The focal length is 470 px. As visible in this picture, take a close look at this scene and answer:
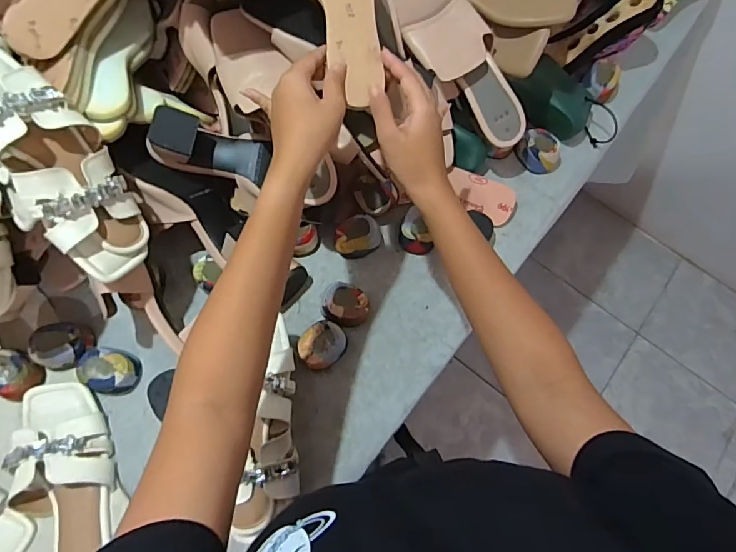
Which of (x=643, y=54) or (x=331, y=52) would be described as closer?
(x=331, y=52)

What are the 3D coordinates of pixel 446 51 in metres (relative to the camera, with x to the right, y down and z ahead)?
(0.093, -0.267, 0.548)

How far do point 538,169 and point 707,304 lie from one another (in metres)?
1.109

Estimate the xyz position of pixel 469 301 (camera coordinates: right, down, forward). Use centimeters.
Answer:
(8.8, 2.2, 40.3)

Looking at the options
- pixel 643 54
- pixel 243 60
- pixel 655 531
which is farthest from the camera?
pixel 643 54

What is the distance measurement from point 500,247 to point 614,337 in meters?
0.914

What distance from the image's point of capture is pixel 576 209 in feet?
4.619

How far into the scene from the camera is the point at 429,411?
1.259 meters

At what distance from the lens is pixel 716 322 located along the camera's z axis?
4.533 feet

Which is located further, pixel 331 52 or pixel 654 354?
pixel 654 354

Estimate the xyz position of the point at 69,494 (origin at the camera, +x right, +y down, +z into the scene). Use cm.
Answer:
(-32.1, 23.5, 52.2)

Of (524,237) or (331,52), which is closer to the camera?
(331,52)

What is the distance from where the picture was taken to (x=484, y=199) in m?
0.640

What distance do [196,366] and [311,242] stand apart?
0.317 m

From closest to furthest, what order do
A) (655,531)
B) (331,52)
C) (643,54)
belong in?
(655,531) → (331,52) → (643,54)

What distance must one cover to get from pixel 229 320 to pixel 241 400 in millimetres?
58

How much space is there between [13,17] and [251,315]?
17.05 inches

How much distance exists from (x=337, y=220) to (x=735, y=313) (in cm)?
139.5

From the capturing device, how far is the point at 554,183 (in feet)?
2.285

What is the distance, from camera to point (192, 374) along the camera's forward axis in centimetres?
33.5

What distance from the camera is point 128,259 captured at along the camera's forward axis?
0.500 meters

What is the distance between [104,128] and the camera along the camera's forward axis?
1.642ft

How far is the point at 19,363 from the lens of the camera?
56.0 cm
